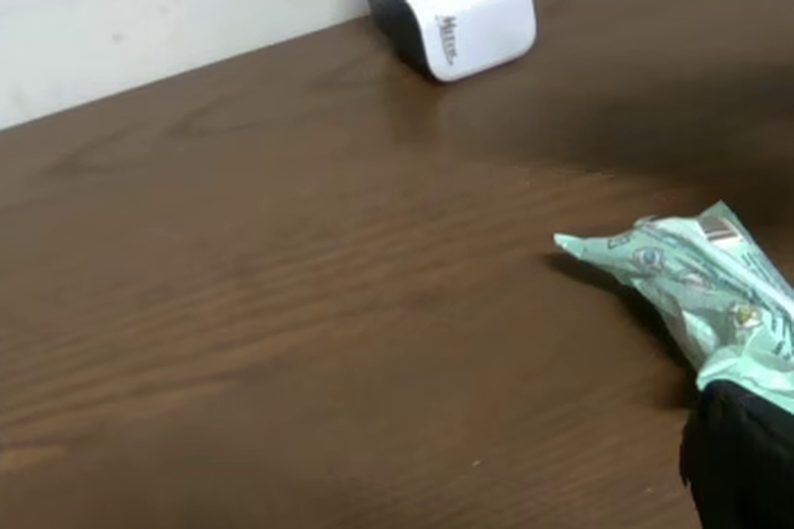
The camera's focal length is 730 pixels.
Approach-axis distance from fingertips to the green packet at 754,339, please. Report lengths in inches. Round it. About 6 in.
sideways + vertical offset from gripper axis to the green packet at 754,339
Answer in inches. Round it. It's 6 in right and 4 in down.
